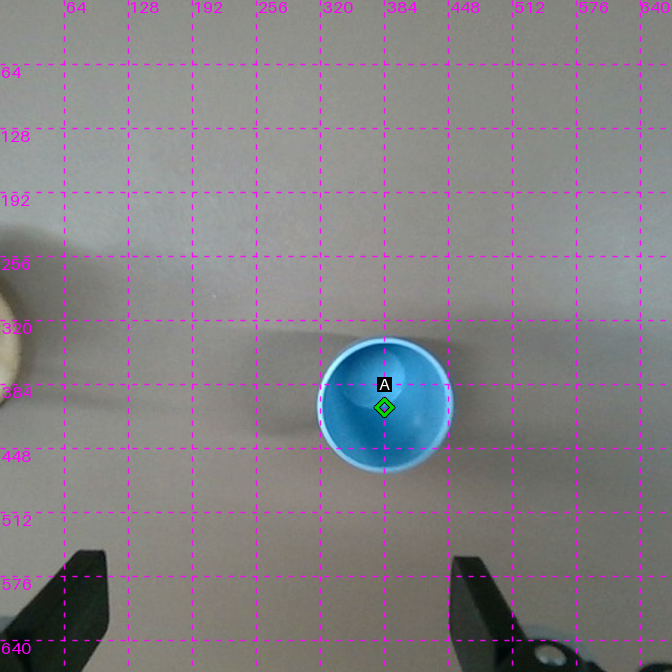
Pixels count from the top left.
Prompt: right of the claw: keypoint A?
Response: yep

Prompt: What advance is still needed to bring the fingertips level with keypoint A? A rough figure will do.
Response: Roughly 28 centimetres.

